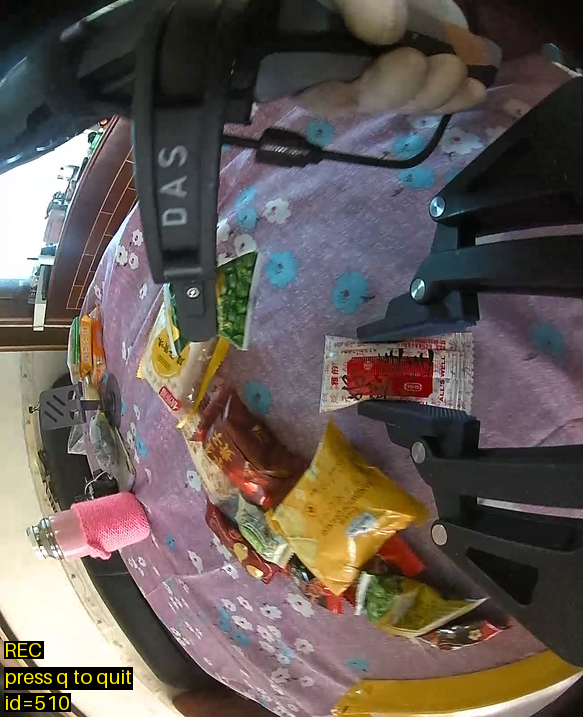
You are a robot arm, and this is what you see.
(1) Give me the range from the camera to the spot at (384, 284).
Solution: It's roughly 4.8 inches from the lens.
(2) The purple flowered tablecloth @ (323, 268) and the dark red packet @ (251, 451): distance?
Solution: 4.2 inches
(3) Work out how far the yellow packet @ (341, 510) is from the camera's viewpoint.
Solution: Close to 4.1 inches.
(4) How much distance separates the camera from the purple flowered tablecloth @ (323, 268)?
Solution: Roughly 5.5 inches.
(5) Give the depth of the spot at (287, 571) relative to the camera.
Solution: It's 5.8 inches away.
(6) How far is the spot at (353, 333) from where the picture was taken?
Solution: 5.2 inches or so.
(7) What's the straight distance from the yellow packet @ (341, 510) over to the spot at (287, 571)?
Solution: Looks like 3.5 inches.
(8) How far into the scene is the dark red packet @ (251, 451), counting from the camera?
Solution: Roughly 5.7 inches.
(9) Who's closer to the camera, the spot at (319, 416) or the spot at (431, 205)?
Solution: The spot at (431, 205), I think.
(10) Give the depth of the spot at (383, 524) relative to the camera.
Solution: Close to 3.7 inches.
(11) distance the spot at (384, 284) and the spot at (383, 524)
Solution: 4.2 inches
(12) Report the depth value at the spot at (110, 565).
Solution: Its depth is about 32.6 inches.
